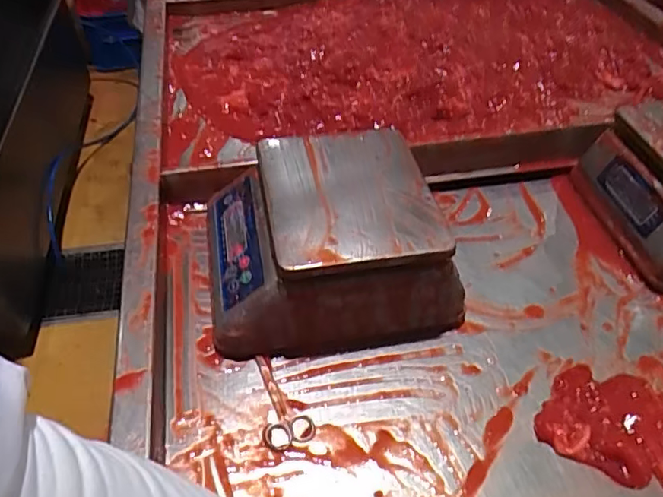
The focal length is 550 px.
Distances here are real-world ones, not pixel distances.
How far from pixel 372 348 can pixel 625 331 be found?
11.93 inches

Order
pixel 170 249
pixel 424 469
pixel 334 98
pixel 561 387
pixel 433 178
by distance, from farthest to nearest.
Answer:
1. pixel 334 98
2. pixel 433 178
3. pixel 170 249
4. pixel 561 387
5. pixel 424 469

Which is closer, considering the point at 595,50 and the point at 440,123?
the point at 440,123

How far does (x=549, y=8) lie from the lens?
4.069 ft

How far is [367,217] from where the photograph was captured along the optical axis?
23.44 inches

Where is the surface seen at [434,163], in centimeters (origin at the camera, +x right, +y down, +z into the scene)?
(15.1, -12.5, 81.2)

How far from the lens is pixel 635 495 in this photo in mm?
521

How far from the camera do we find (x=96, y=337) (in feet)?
4.97

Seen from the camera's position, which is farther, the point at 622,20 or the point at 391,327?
the point at 622,20

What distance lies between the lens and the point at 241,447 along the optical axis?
541 mm

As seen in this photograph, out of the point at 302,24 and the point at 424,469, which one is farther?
the point at 302,24

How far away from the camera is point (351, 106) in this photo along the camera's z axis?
35.43 inches

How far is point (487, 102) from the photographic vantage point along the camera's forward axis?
3.079 ft

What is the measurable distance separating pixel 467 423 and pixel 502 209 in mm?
351

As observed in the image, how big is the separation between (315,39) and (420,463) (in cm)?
84.4

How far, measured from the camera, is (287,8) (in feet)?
3.93

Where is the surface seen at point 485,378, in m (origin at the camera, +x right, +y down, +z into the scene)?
(0.169, 0.143, 0.609)

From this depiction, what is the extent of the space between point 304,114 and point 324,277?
0.45 m

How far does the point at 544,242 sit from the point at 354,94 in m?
0.42

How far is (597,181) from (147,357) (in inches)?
24.93

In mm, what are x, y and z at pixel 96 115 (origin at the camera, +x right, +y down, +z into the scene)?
(-947, -536, 2240)

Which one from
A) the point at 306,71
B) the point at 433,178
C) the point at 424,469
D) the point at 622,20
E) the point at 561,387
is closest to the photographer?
the point at 424,469

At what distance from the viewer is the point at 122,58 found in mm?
2322
